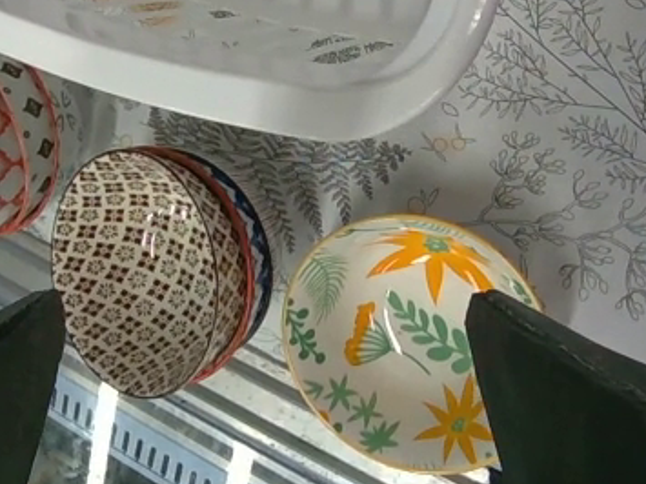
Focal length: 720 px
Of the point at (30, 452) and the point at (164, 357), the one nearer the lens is the point at (30, 452).
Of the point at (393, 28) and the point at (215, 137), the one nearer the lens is the point at (393, 28).
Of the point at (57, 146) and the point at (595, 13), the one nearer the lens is the point at (595, 13).
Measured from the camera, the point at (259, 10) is 0.358 m away.
